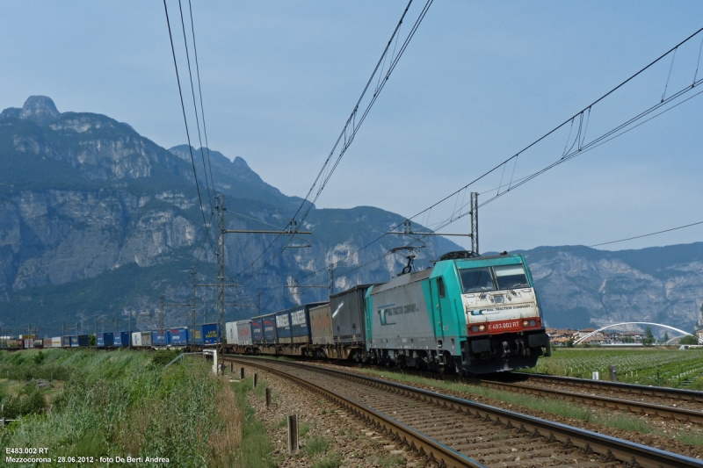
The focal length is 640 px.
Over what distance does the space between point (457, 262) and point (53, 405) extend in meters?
13.7

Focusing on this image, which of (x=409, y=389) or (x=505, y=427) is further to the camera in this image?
(x=409, y=389)

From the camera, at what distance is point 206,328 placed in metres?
72.9

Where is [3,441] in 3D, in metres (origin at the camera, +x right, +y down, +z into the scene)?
(-5.93, 3.54, 10.88)

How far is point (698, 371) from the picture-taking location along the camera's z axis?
24297 mm

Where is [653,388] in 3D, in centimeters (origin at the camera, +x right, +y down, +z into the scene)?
(658, 337, 1389)

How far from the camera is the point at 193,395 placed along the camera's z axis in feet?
49.3

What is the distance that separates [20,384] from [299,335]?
18.0 metres

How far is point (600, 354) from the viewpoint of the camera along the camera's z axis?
51.4m

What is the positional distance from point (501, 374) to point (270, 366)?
17363 millimetres

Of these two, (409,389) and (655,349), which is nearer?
(409,389)

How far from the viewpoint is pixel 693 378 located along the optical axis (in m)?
21.4

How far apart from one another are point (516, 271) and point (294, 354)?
31316mm

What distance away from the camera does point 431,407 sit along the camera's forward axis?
13.5 meters

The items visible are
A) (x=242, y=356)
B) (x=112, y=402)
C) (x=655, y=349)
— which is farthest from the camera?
(x=655, y=349)

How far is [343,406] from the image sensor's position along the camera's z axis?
15.2 m

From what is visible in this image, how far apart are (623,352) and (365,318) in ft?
125

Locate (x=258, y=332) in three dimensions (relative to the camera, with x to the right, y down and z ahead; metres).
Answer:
(-8.68, 9.22, 59.69)

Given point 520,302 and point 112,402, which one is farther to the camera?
point 520,302

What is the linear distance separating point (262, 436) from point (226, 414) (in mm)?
2005

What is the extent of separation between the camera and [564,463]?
26.4 ft

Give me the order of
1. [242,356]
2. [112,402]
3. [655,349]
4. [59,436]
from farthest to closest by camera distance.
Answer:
[655,349], [242,356], [112,402], [59,436]

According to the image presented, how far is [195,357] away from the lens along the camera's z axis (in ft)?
107
